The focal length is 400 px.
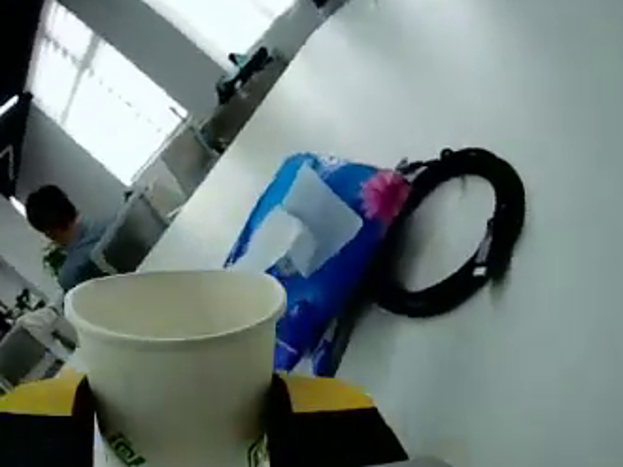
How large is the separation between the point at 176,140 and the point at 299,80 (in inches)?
61.48

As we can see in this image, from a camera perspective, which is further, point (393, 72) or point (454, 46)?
point (393, 72)

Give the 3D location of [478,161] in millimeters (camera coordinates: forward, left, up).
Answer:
(268, -124, 47)

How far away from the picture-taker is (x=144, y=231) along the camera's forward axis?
64.46 inches

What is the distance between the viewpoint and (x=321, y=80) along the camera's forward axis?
915 millimetres

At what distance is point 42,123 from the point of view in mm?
4094

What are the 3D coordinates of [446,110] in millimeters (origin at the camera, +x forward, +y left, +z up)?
(376, -142, 116)

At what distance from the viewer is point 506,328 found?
185 millimetres

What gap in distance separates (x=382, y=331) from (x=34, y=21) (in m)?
4.264

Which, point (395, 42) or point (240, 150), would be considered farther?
point (240, 150)

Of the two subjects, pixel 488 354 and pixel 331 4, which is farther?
pixel 331 4

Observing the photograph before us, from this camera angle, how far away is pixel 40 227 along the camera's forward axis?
1.367 m

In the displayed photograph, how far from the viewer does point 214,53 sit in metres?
2.628

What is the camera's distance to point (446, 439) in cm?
16.5

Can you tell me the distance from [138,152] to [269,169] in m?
3.686

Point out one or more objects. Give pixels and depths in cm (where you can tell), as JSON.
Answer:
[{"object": "white table", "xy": [612, 205]}, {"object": "paper cup", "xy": [174, 394], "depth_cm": 8.4}]

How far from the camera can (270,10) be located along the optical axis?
2.222 meters

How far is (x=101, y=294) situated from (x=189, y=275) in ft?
0.101
